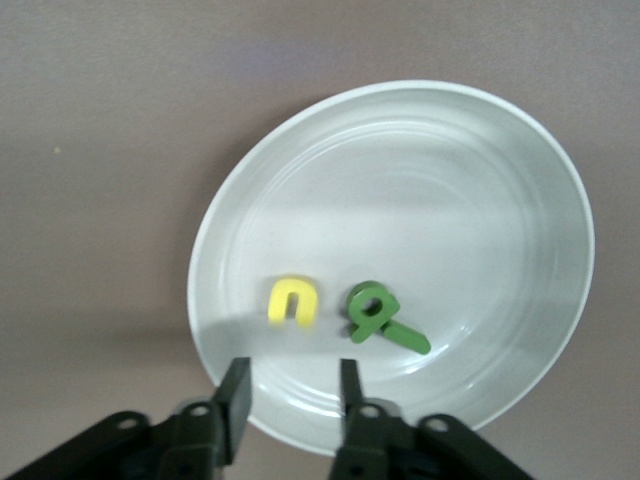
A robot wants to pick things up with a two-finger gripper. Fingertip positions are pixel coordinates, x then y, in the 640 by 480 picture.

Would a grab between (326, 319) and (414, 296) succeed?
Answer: Yes

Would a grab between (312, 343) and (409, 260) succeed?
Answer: Yes

